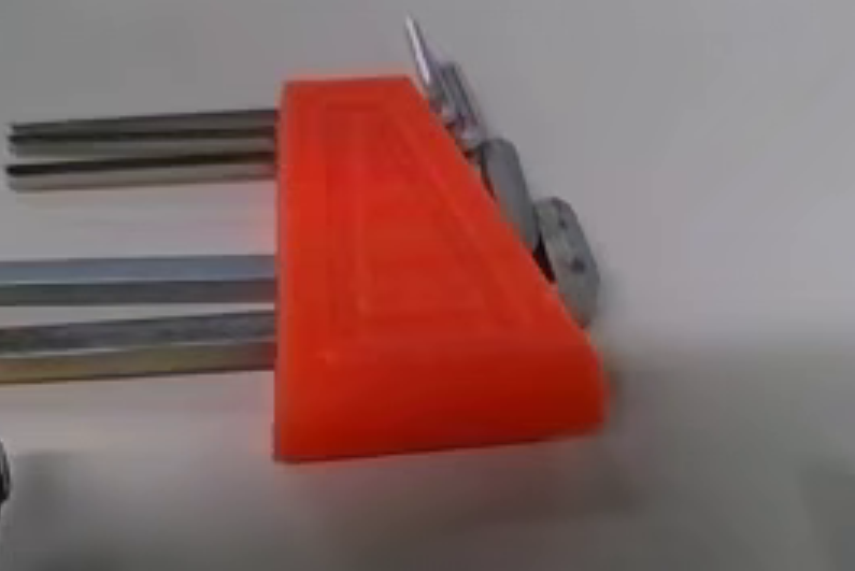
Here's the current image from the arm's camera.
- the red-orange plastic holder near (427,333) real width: 2.3 centimetres
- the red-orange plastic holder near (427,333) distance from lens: 10.8 centimetres
